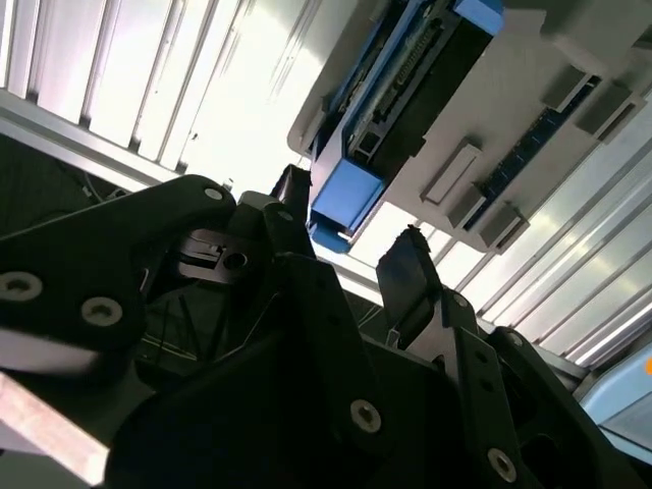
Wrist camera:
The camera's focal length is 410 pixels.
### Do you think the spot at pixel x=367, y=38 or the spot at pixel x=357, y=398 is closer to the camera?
spot at pixel x=357, y=398

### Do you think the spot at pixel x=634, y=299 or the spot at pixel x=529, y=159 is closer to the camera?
spot at pixel x=529, y=159

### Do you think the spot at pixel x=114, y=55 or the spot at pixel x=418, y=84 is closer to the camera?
spot at pixel x=418, y=84

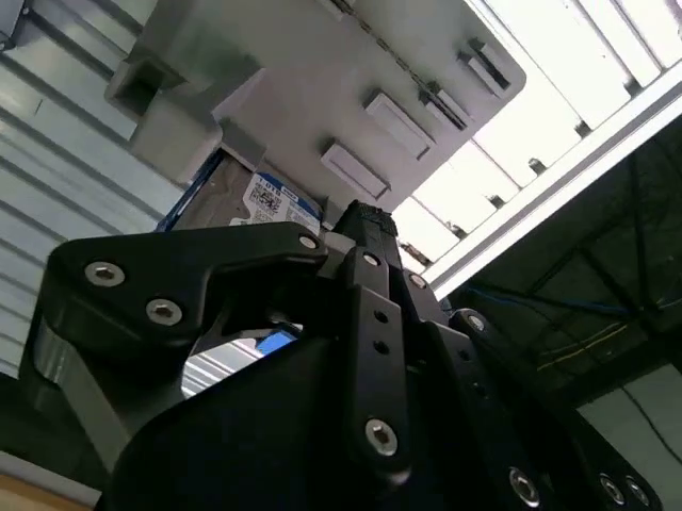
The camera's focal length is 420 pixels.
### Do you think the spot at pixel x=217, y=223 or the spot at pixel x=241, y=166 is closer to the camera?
spot at pixel x=217, y=223

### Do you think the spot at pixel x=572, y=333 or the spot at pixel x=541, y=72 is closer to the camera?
spot at pixel x=541, y=72

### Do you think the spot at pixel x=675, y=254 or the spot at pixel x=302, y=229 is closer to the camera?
spot at pixel x=302, y=229

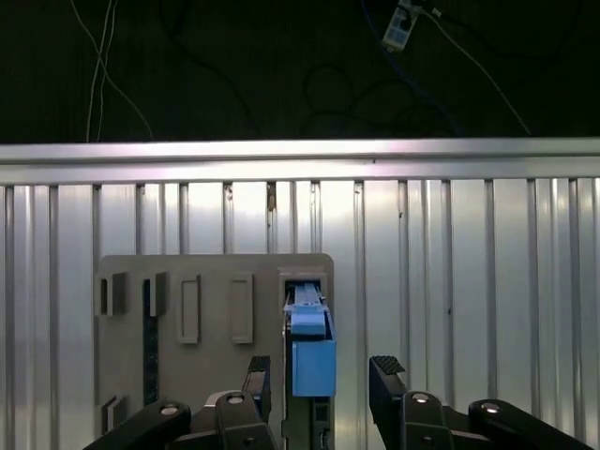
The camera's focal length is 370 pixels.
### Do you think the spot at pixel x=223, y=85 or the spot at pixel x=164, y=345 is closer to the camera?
spot at pixel x=164, y=345

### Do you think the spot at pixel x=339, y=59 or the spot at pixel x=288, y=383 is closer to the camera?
spot at pixel x=288, y=383

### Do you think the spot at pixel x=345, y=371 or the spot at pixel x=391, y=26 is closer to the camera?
spot at pixel x=345, y=371

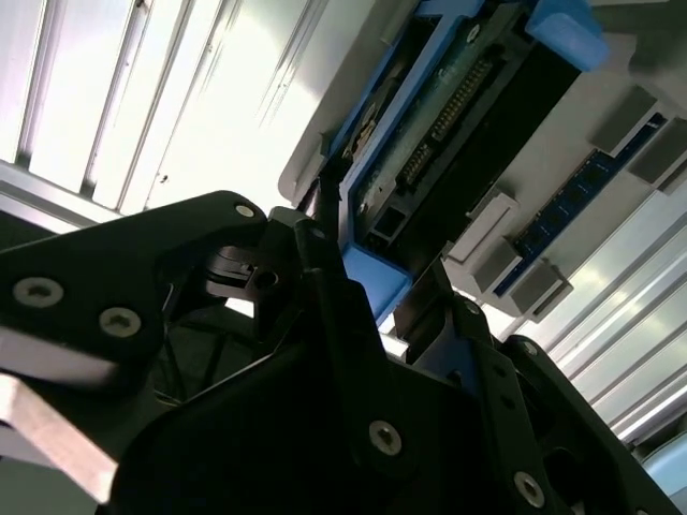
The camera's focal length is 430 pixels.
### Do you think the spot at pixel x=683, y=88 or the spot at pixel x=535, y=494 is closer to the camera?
spot at pixel x=535, y=494

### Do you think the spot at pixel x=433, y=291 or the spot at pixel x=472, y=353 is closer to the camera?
spot at pixel x=472, y=353

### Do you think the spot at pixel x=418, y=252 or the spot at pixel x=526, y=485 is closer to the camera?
spot at pixel x=526, y=485

